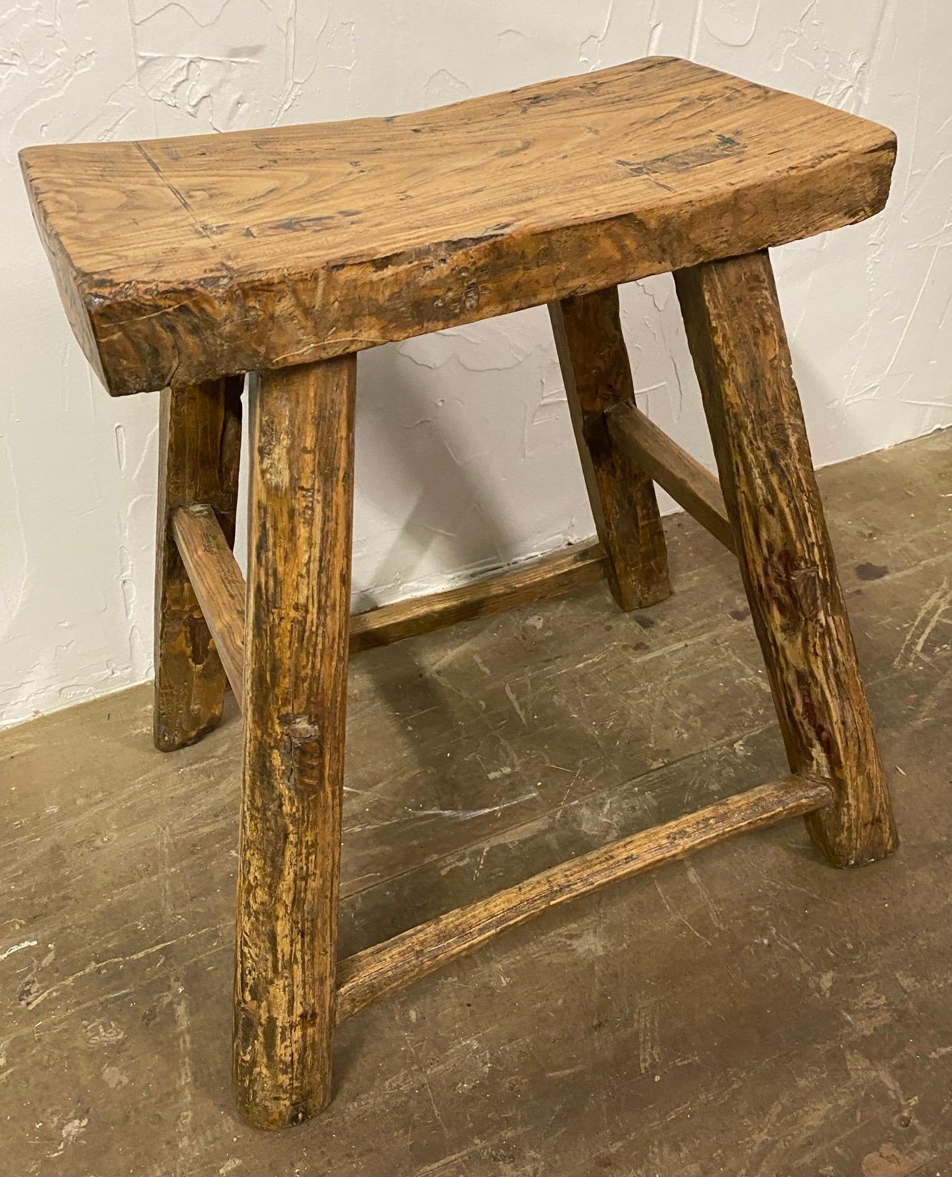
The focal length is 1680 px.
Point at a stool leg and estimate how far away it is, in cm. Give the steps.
Position in the image: (292, 738)
Opposite edges: (280, 1126), (303, 367)
Size in pixels = sqrt((303 - 280)**2 + (1126 - 367)**2) = 759 px
Physical size ~ 40.5 cm
Distance = focal length * physical size / size in pixels = 1680 * 40.5 / 759 = 89.6 cm
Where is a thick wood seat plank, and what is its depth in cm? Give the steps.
Position in the image: (428, 217)
Opposite edges: (58, 276), (893, 140)
Size in pixels = sqrt((893 - 58)**2 + (276 - 140)**2) = 846 px
Physical size ~ 43.5 cm
Distance = focal length * physical size / size in pixels = 1680 * 43.5 / 846 = 86.4 cm
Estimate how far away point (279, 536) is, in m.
0.859
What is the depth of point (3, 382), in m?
1.131
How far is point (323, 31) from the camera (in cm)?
111.1
